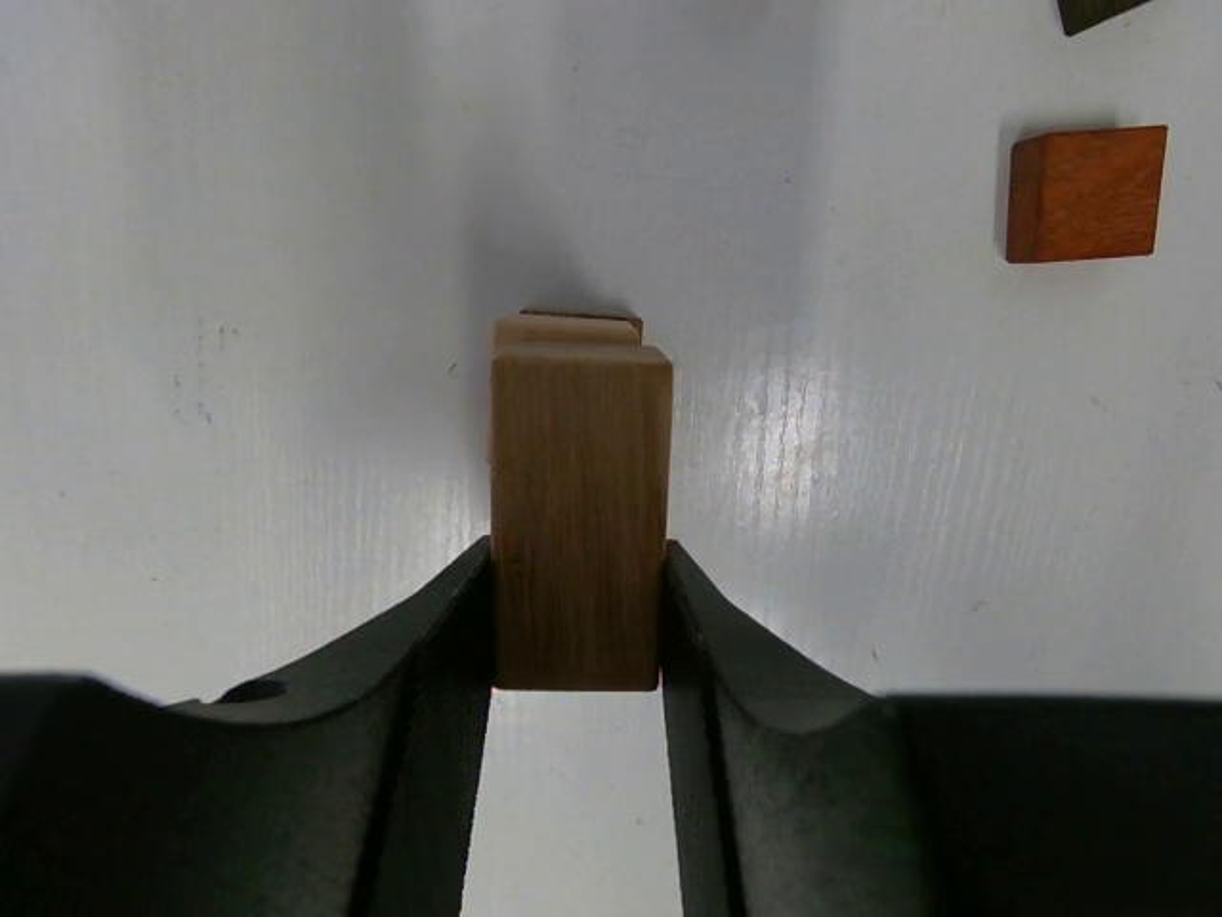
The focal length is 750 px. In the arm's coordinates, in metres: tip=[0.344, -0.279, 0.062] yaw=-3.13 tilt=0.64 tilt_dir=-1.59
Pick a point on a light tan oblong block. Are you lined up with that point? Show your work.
Light tan oblong block: at (579, 409)
Where the gripper would land if it went straight down: (578, 552)
Gap right in the picture: about 0.000 m
Gap up in the picture: about 0.032 m
Picture right, in the arm's axes = (cos(yaw), sin(yaw)) = (cos(-3.13), sin(-3.13)) = (-1.000, -0.012)
Picture up, in the arm's axes = (-sin(yaw), cos(yaw)) = (0.012, -1.000)
Move = gap right * picture right + gap up * picture up = 0.000 * (-1.000, -0.012) + 0.032 * (0.012, -1.000) = (0.000, -0.032) m
Target = tip + move = (0.344, -0.279) + (0.000, -0.032) = (0.344, -0.311) m
Distance to move = sqrt(0.000^2 + (-0.032)^2) = 0.032 m
Lined up (within 0.02 m)? 0.032 >= 0.02, so no
